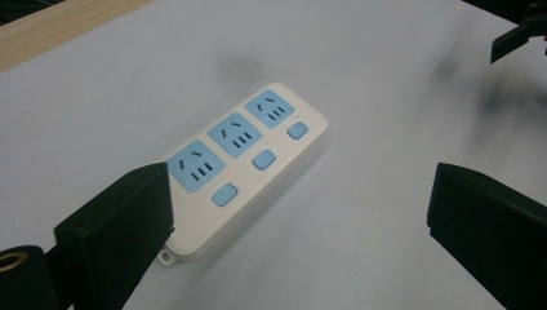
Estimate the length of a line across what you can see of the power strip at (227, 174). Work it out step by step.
Actual size ≈ 7.2 cm
Edge pixels: (191, 137), (254, 201)
Size in pixels = √((254 − 191)² + (201 − 137)²) = 90 px
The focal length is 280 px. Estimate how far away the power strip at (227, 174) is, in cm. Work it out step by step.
Depth = focal length × actual size ÷ size in pixels = 280 × 7.2 ÷ 90 = 22.4 cm
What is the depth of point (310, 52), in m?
0.340
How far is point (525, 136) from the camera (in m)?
0.323
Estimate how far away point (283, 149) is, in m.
0.230
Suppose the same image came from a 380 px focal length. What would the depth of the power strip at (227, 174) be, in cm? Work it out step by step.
Depth = focal length × actual size ÷ size in pixels = 380 × 7.2 ÷ 90 = 30.4 cm
